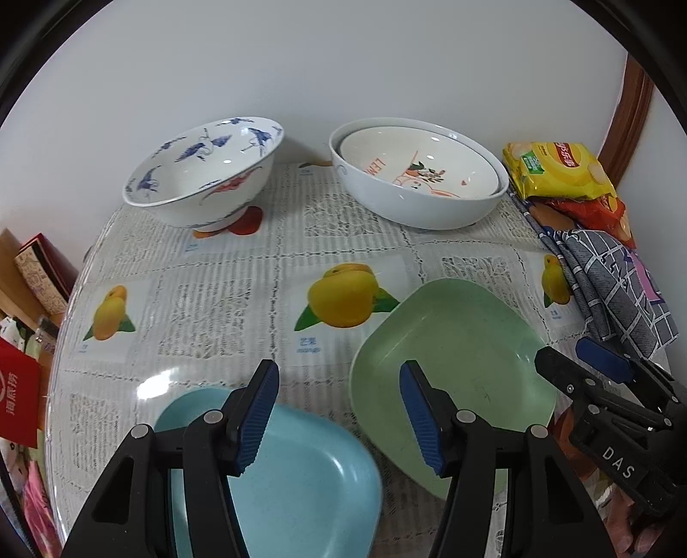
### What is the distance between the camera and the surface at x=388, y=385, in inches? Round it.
It's about 7 in away.

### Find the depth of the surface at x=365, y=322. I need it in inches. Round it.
It's 8 in away.

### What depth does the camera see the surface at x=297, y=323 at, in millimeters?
Close to 194 mm.

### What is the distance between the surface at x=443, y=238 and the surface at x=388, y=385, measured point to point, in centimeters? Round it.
I'd say 16 cm.

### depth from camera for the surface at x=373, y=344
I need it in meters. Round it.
Close to 0.17 m.

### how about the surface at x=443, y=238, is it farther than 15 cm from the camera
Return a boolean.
true

